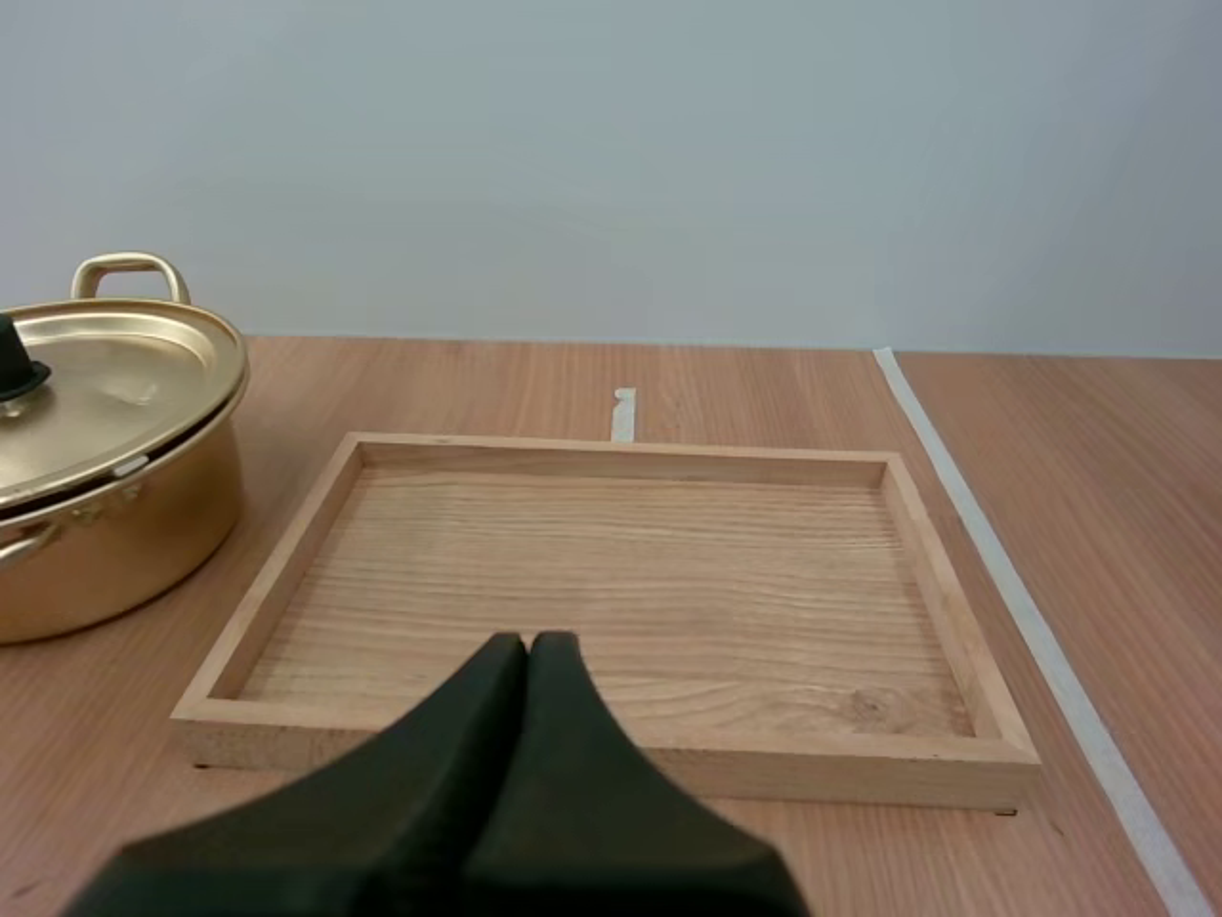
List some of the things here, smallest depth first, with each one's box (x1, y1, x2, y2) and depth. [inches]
gold metal pot: [0, 252, 248, 642]; 9.6 in
wooden tray: [174, 434, 1039, 810]; 10.9 in

